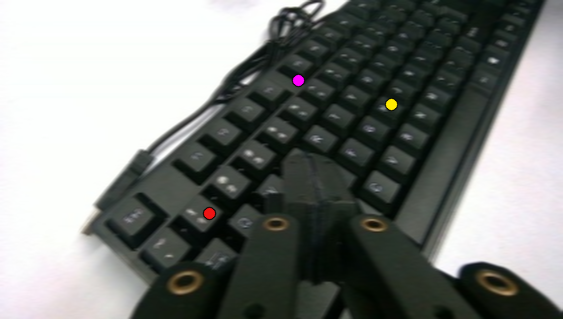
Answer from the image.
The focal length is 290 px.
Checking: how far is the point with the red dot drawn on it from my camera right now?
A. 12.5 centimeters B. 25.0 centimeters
A
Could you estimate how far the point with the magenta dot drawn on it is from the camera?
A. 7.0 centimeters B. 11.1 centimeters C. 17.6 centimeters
C
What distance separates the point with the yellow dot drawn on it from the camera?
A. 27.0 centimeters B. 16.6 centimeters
B
